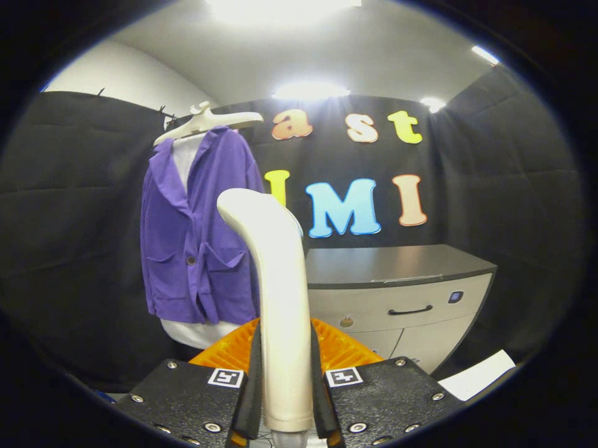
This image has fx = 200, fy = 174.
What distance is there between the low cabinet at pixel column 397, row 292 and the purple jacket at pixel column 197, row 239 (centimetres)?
roughly 48.7 cm
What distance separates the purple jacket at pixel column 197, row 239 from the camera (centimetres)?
roughly 44.4 cm
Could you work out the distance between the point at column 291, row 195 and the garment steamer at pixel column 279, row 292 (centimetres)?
roughly 95.4 cm
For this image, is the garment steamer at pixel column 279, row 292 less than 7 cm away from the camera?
nope
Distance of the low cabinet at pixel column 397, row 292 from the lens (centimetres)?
roughly 39.8 cm
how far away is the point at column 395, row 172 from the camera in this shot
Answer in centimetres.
roughly 95.9 cm
